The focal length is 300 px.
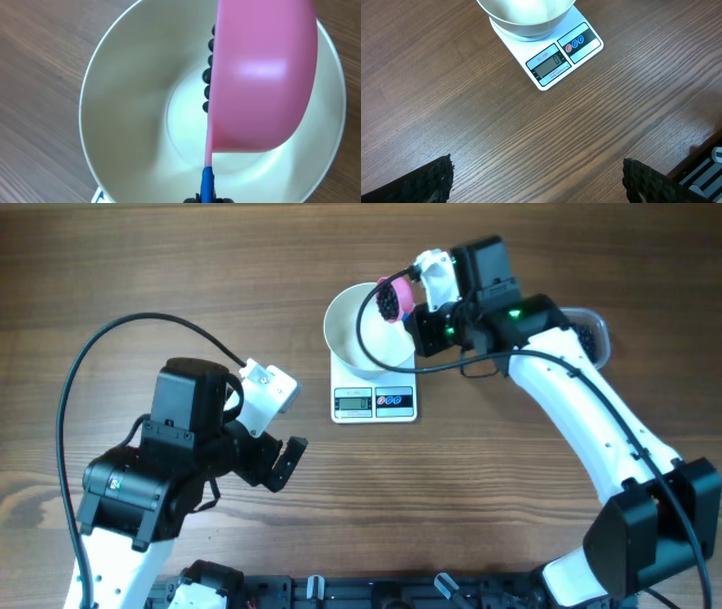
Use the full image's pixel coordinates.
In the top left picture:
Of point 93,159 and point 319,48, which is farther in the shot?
point 93,159

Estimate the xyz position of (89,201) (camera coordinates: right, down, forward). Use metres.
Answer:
(-0.091, 0.101, 0.307)

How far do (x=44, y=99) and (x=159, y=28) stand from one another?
19.4 centimetres

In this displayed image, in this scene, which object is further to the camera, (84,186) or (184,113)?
(84,186)

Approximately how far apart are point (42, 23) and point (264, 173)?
32.3 centimetres

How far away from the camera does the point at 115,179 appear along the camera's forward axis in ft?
0.663

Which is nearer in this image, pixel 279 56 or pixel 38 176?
pixel 279 56

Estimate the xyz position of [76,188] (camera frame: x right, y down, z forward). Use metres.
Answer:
(-0.107, 0.091, 0.316)

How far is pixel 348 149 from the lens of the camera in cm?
23.3

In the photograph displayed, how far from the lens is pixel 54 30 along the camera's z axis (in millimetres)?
373

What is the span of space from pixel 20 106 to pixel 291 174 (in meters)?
0.317

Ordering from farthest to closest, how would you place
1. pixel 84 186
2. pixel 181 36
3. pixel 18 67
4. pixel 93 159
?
1. pixel 18 67
2. pixel 84 186
3. pixel 181 36
4. pixel 93 159

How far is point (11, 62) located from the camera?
0.385m

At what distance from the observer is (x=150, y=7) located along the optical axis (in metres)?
0.216

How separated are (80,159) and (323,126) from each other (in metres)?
0.246

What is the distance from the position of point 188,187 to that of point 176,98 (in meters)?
0.075

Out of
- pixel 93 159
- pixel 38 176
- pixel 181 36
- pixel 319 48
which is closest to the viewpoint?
pixel 319 48

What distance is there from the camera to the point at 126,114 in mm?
241

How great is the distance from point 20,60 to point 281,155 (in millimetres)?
330

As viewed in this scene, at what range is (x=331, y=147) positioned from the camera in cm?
15.1

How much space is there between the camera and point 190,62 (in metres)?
0.256

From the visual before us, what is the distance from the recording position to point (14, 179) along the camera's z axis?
34.6cm

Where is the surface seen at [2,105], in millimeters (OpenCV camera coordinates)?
(-213, 4, 376)
